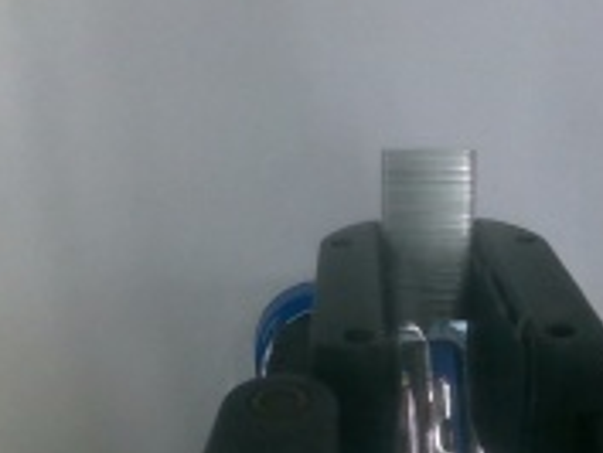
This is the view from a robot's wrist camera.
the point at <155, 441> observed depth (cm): 17.7
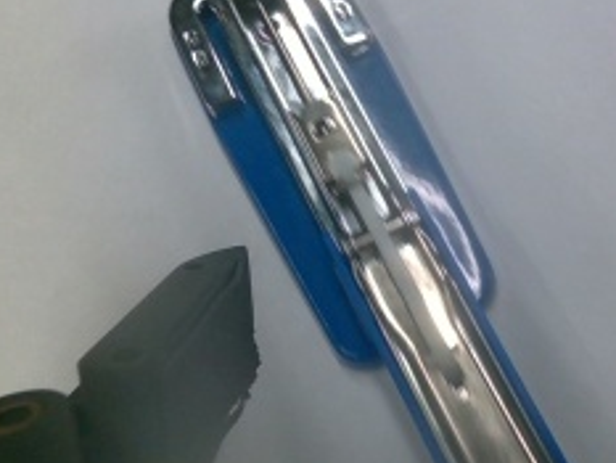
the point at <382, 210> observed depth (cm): 13.5
